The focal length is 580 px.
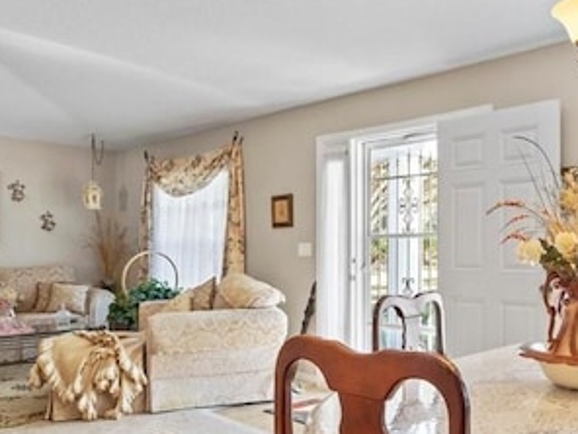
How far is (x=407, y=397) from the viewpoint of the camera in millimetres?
1477

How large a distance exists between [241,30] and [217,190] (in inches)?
108

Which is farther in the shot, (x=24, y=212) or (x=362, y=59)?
(x=24, y=212)

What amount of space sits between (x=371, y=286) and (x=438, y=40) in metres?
2.00

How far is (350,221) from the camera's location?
4.70m

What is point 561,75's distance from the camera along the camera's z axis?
3.30 metres

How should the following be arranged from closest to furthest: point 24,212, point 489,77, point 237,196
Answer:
point 489,77, point 237,196, point 24,212

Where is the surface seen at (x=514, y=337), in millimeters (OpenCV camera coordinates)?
(1368, 728, 3273)

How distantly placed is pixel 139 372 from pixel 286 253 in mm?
1754

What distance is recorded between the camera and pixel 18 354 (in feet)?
18.9

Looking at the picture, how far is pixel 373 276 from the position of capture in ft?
15.1

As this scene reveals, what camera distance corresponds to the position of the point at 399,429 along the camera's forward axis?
1.22 metres

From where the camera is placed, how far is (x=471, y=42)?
343 cm

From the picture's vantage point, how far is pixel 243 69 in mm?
4306

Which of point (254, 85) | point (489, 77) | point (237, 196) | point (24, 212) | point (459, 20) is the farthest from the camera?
point (24, 212)

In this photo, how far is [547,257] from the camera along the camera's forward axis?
1.51m

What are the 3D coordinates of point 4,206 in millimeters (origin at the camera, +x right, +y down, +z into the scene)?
(-2992, -79, 7028)

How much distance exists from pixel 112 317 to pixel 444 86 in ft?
11.9

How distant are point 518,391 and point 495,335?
6.71 ft

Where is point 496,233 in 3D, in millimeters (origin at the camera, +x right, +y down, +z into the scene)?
(1289, 100, 3399)

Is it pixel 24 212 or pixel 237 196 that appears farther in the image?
pixel 24 212

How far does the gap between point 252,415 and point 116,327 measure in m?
2.24

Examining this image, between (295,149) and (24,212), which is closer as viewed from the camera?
(295,149)
